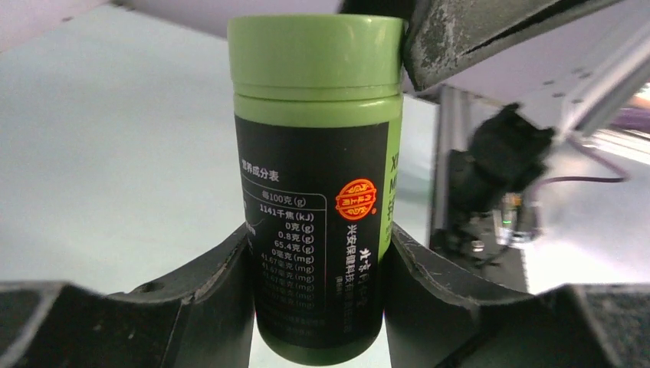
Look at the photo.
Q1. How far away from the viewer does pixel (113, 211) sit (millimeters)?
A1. 374mm

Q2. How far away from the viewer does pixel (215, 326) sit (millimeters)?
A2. 81mm

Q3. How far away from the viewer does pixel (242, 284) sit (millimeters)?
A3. 105mm

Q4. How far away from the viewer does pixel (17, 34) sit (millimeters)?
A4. 544mm

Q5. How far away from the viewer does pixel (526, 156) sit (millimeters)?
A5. 358mm

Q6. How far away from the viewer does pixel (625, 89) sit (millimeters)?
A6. 586mm

